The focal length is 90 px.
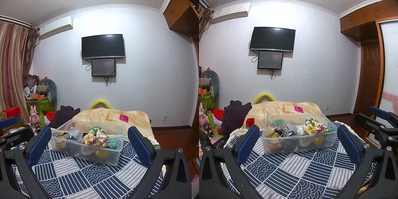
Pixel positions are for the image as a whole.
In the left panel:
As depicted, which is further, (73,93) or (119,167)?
(73,93)

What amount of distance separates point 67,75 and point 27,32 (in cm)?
158.6

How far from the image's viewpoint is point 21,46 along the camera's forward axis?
4.207 feet

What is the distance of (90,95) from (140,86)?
2.872ft

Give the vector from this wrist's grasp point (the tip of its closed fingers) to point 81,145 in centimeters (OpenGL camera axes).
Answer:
(-3.7, -9.4, -12.1)

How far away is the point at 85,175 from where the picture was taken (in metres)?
0.200

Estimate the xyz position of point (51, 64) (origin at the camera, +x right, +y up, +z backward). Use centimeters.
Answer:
(-97.4, 73.9, -169.3)

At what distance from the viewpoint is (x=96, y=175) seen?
20.2cm

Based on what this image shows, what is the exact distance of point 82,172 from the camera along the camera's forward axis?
0.692ft

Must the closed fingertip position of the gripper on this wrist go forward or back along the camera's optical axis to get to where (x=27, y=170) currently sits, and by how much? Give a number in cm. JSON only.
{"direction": "back", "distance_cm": 9.5}

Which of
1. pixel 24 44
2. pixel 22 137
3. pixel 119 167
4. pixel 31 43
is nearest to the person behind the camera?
pixel 22 137

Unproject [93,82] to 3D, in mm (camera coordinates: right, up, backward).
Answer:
(-97, 285, -1624)

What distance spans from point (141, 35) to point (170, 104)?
1.336 metres

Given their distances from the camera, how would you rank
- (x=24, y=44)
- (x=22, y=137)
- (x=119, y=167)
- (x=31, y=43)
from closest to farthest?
(x=22, y=137) < (x=119, y=167) < (x=24, y=44) < (x=31, y=43)

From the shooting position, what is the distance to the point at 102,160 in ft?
0.796

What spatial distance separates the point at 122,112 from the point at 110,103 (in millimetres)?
750

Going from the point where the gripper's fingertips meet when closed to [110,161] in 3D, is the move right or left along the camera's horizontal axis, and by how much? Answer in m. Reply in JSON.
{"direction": "right", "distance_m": 0.049}

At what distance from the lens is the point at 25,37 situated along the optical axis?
1.276 metres

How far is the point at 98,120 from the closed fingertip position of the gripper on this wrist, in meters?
0.658

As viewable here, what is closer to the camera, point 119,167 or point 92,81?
point 119,167

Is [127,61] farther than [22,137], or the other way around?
[127,61]

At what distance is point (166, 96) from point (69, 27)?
2.266m

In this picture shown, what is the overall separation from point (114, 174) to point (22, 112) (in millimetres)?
1931

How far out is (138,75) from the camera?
4.757 feet

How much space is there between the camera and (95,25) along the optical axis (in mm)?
1386

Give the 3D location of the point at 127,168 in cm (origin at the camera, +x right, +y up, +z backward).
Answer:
(8.9, -20.0, -21.7)

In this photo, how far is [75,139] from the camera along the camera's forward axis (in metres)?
0.274
